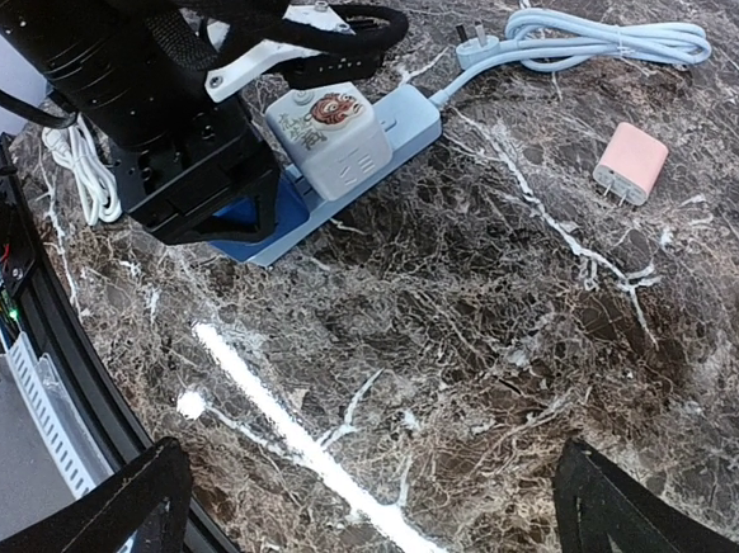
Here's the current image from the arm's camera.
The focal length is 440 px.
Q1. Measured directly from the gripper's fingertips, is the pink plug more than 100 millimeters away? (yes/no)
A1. Yes.

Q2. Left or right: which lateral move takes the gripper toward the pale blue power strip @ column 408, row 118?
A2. Right.

